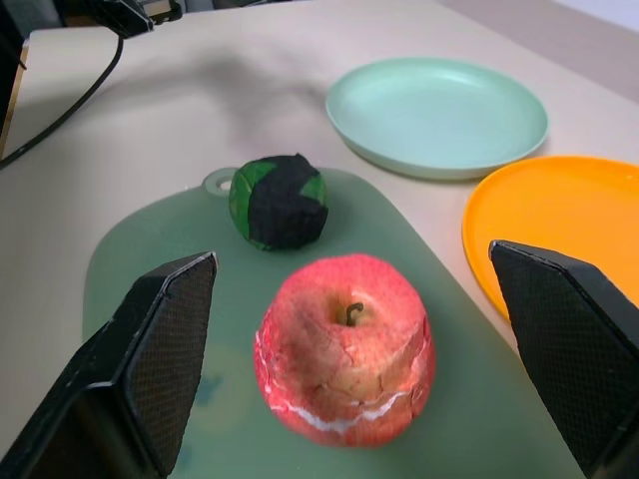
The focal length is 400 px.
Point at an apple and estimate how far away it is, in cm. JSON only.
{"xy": [344, 349], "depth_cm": 13.5}
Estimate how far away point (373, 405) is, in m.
0.14
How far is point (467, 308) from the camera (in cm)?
23.4
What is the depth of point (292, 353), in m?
0.14
